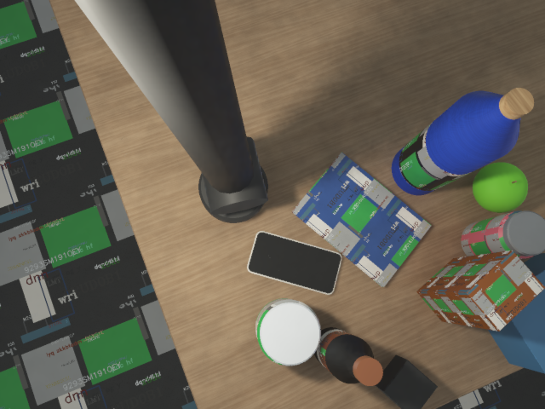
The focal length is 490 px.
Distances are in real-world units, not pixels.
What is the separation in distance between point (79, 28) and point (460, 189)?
0.697 m

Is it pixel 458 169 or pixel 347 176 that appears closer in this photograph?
pixel 458 169

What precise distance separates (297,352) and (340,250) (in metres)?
0.192

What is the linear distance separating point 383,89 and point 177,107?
0.597 meters

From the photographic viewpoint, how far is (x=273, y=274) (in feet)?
2.544

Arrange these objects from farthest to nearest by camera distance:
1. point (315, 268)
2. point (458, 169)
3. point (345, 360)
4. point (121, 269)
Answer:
1. point (121, 269)
2. point (315, 268)
3. point (458, 169)
4. point (345, 360)

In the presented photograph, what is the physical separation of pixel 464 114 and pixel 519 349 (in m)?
0.376

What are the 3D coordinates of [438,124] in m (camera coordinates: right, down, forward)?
(0.213, -0.102, 0.630)

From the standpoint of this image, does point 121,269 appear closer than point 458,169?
No

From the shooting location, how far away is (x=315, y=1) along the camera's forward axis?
2.846 feet

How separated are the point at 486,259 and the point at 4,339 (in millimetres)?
1393

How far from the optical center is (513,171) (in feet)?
2.499

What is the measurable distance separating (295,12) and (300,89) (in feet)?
0.470

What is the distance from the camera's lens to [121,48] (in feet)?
0.806

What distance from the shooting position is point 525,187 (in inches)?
30.02

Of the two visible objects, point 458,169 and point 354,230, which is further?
point 354,230

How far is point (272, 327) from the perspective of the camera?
664mm

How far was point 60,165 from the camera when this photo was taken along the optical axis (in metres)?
1.567

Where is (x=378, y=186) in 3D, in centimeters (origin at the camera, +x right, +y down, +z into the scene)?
(17.4, -3.0, 80.8)

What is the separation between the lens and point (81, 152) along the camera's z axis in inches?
62.16

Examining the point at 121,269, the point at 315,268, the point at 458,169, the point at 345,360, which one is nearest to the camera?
the point at 345,360

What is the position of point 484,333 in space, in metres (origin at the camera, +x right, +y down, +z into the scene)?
(0.341, 0.207, 0.789)

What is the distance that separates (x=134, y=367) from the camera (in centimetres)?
148.1
